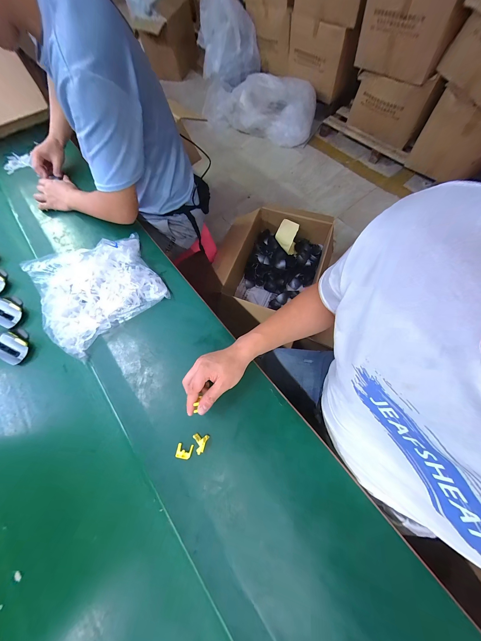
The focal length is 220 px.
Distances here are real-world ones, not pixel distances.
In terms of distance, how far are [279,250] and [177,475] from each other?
971 millimetres

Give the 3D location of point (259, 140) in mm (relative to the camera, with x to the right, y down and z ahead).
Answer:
(142, -1353, 1636)

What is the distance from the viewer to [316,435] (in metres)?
0.431

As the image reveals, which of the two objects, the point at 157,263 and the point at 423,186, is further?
the point at 423,186

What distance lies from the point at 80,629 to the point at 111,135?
91.1cm

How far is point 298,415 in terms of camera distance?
444mm

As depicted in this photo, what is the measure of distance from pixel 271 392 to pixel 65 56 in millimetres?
716

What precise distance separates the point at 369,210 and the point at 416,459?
1.612m

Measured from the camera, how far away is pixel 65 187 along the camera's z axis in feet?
2.116

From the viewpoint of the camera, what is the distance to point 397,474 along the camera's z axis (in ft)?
0.967

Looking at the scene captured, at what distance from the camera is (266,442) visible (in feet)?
1.420

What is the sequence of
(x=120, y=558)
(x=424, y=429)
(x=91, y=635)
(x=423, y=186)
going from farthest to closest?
(x=423, y=186)
(x=120, y=558)
(x=91, y=635)
(x=424, y=429)

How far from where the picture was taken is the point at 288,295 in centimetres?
106.4

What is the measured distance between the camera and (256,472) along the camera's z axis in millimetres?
420

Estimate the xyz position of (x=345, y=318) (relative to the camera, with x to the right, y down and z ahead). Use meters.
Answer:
(0.144, -0.002, 0.298)

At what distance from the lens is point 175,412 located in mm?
467

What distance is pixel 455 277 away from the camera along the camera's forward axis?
7.12 inches

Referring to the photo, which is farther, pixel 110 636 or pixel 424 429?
pixel 110 636

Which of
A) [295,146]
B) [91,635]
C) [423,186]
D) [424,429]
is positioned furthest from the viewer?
[295,146]

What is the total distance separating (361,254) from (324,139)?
183.5 centimetres

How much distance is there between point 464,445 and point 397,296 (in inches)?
5.79

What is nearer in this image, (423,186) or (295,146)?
(423,186)

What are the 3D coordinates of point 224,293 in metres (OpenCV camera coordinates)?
(-0.067, -0.110, 0.899)
